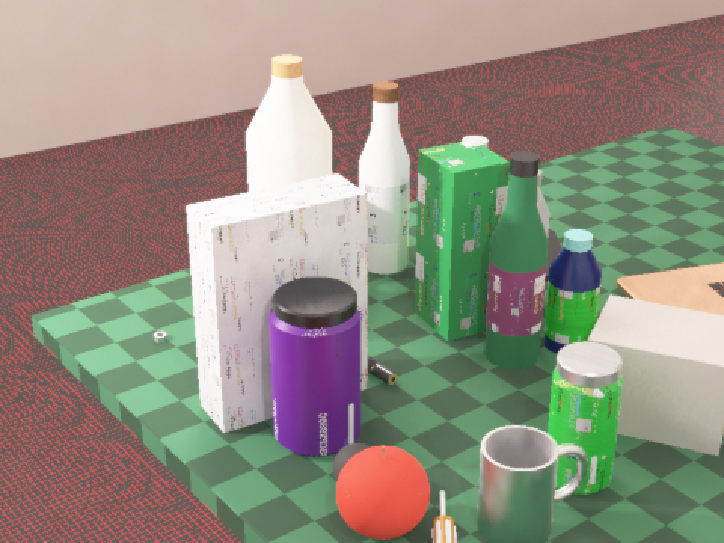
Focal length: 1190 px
Query: What distance is the box seen at [456, 234] from the camera at?
Result: 1.255 m
Query: How far is it from the box seen at [456, 234] over to pixel [320, 447]?
Result: 0.285 m
Query: Depth estimate for pixel [133, 457], please.
Result: 2.279 m
